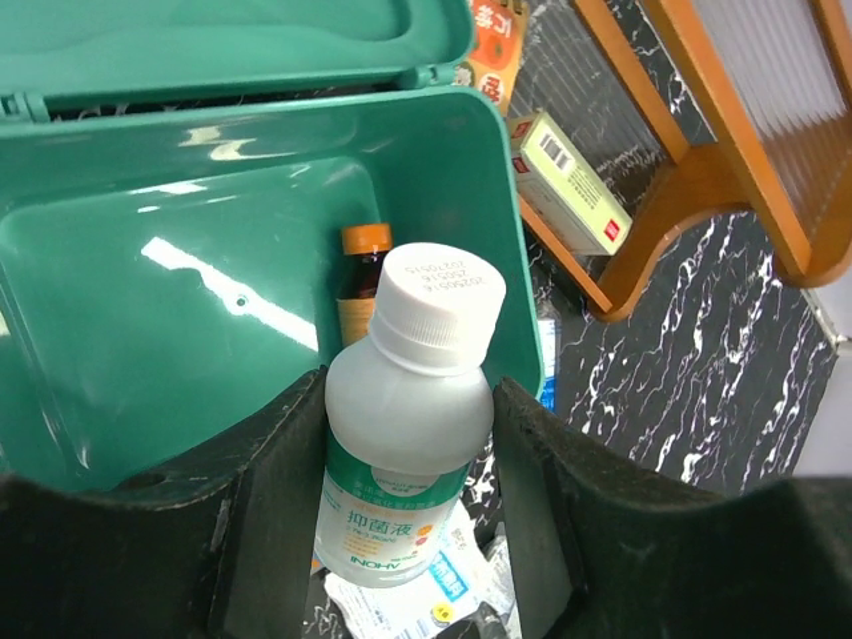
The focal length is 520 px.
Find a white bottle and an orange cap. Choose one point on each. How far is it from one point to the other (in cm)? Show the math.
White bottle: at (409, 406), depth ≈ 12.2 cm
Orange cap: at (365, 238), depth ≈ 29.9 cm
Gap across the image ≈ 7.3 cm
Depth gap = 29.9 − 12.2 = 17.7 cm
Total distance = √(gap across the image² + depth gap²) = √(7.3² + 17.7²) = 19.1 cm
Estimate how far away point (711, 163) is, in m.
0.442
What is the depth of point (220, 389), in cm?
29.6
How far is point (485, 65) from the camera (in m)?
0.355
